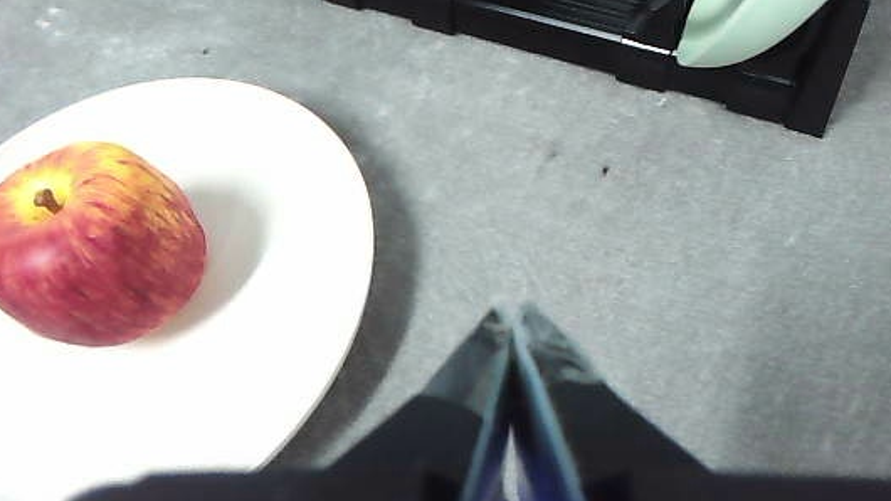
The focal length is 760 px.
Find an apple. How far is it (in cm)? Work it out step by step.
Position in the image: (86, 244)
Endpoints: (13, 171), (163, 321)
Size in the image = sqrt((163 - 13)**2 + (321 - 171)**2) = 212 px
Actual size ~ 7.2 cm
Distance from the camera = focal length * actual size / size in the image = 760 * 7.2 / 212 = 25.8 cm
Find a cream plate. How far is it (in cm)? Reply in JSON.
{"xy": [214, 390], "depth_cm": 28.6}
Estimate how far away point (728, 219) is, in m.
0.306
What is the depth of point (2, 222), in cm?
25.2
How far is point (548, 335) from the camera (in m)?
0.115
